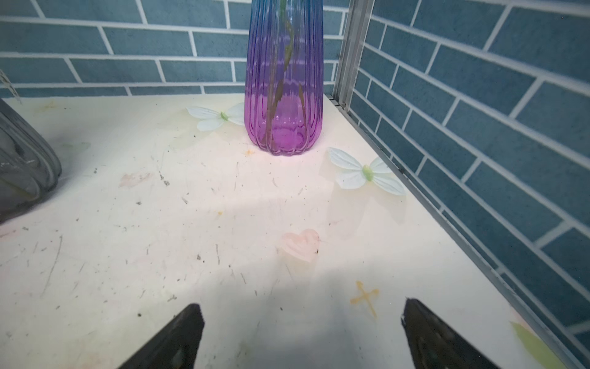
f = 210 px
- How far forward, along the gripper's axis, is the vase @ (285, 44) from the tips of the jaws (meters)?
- 0.210 m or so.
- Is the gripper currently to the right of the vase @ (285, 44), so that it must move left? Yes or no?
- Yes
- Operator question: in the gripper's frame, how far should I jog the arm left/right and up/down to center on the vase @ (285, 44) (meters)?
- It's 0.012 m left and 0.121 m up in the gripper's frame.
